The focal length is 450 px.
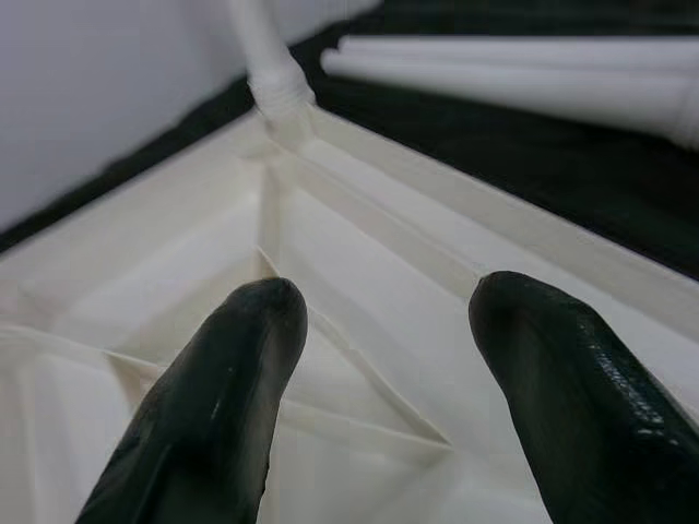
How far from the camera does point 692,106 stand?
9.71 inches

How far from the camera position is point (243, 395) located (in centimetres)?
6.3

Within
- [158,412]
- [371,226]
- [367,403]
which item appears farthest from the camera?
[371,226]

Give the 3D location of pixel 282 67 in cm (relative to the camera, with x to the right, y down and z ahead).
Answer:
(-4.9, -14.2, 32.4)

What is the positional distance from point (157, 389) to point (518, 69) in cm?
33.1

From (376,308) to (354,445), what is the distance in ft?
0.211

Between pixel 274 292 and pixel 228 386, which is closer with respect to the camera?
pixel 228 386

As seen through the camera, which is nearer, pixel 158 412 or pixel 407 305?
pixel 158 412

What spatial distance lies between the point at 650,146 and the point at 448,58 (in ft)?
0.559

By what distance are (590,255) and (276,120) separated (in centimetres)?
24.2

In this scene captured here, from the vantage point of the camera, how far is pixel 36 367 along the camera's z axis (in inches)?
9.19

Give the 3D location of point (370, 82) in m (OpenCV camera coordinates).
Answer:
(0.019, -0.162, 0.400)

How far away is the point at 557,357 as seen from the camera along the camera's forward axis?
6.8cm

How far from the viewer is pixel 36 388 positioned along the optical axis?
22.2 centimetres

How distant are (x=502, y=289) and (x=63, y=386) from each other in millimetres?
225

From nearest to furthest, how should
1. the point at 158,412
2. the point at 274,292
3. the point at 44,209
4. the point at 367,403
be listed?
the point at 158,412 < the point at 274,292 < the point at 367,403 < the point at 44,209

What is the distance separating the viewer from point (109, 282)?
27.2 centimetres

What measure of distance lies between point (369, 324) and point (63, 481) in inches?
5.65

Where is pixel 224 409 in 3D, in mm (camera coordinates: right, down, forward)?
(-17, 20, 59)

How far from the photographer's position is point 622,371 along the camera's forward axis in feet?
0.202

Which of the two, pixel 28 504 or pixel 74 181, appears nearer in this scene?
pixel 28 504

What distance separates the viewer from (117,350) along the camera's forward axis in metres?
0.229

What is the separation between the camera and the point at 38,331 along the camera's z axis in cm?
24.5
